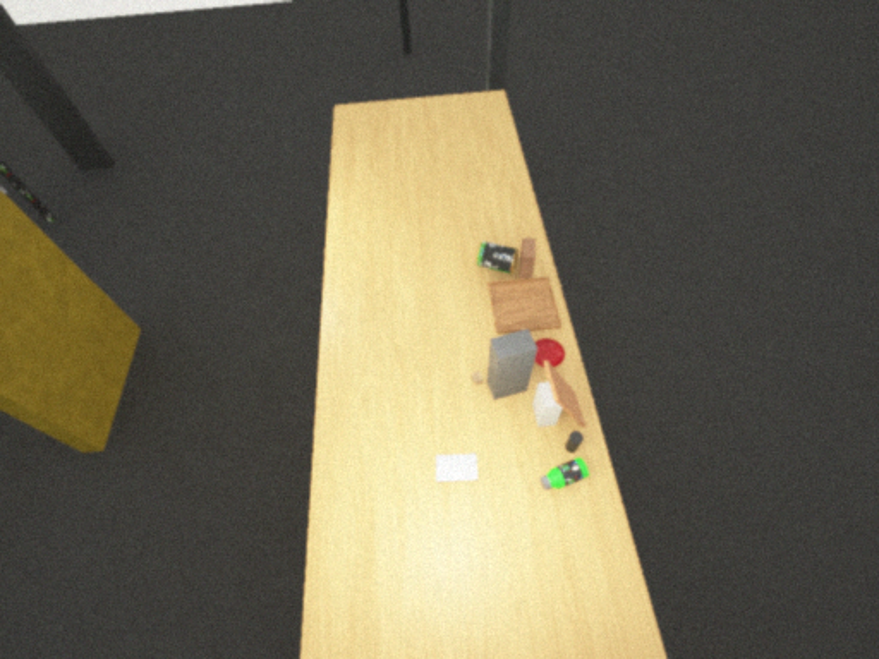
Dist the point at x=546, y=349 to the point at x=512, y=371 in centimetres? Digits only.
21.2
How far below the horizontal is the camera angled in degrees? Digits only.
56
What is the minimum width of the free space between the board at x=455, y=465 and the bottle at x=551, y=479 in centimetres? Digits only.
13.5
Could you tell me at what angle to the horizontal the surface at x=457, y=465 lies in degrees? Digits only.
0
